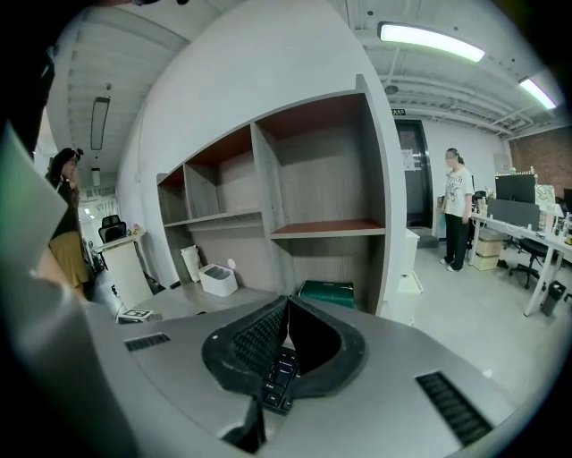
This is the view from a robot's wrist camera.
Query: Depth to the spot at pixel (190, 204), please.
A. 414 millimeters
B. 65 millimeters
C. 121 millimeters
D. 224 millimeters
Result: A
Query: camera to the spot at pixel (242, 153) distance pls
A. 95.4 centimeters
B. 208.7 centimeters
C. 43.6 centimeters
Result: C
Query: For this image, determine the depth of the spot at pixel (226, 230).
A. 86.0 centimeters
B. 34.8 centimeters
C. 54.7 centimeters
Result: C
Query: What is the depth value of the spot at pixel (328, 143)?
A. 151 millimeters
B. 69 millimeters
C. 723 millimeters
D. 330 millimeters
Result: D
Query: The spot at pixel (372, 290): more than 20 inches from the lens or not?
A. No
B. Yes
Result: A
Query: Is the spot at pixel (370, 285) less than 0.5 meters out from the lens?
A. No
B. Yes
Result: B
